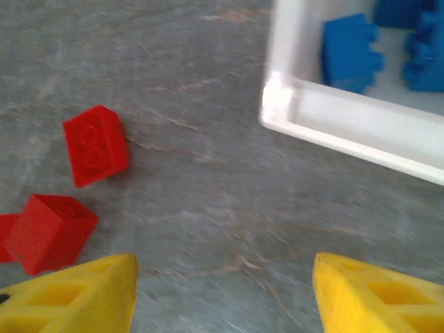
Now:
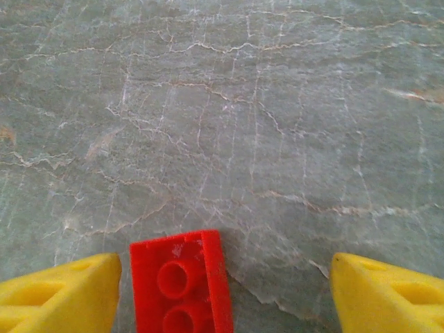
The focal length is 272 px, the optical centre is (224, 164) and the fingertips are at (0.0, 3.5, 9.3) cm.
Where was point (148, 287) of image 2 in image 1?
[75, 143]
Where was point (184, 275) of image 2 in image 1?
[92, 131]
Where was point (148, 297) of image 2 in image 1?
[75, 147]
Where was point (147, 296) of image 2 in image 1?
[74, 147]
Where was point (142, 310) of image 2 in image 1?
[73, 155]
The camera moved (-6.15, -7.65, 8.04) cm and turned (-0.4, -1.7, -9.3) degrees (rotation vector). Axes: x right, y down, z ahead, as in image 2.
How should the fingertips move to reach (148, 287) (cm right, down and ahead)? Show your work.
Match in image 1: (75, 143)
Lens distortion: small
Without the rotation = (75, 143) rotated by (0.4, 1.7, 9.3) degrees = (91, 119)
Disparity in y = 119 - 287 = -168 px
Pixels from centre = 119 - 164 = -45 px
Depth = (focal length * move down - pixels from centre * move ahead) / disparity = (272 * (-7.65) - (-45) * 8.04) / (-168) = (-2080.8 - (-361.8)) / (-168) = -1719 / (-168) = 10.2 cm
Right of the camera = (x - centre x) * depth / focal length = (148 - 224) * 10.2 / 272 = -2.8 cm
Down from the camera = (y - centre y) * depth / focal length = (287 - 164) * 10.2 / 272 = 4.6 cm
Offset = (right, down, depth) - fingertips = (-2.8, 4.6, 10.2) - (0.0, 3.5, 9.3) = (-2.8, 1.1, 0.9) cm
Between the fingers? maybe
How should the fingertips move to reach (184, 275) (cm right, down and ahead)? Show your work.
Match in image 1: (92, 131)
Lens distortion: small
Without the rotation = (92, 131) rotated by (0.4, 1.7, 9.3) degrees = (109, 110)
Disparity in y = 110 - 275 = -165 px
Pixels from centre = 110 - 164 = -54 px
Depth = (focal length * move down - pixels from centre * move ahead) / disparity = (272 * (-7.65) - (-54) * 8.04) / (-165) = (-2080.8 - (-434.16)) / (-165) = -1646.64 / (-165) = 10.0 cm
Right of the camera = (x - centre x) * depth / focal length = (184 - 224) * 10.0 / 272 = -1.5 cm
Down from the camera = (y - centre y) * depth / focal length = (275 - 164) * 10.0 / 272 = 4.1 cm
Offset = (right, down, depth) - fingertips = (-1.5, 4.1, 10.0) - (0.0, 3.5, 9.3) = (-1.5, 0.6, 0.7) cm
Between the fingers? yes
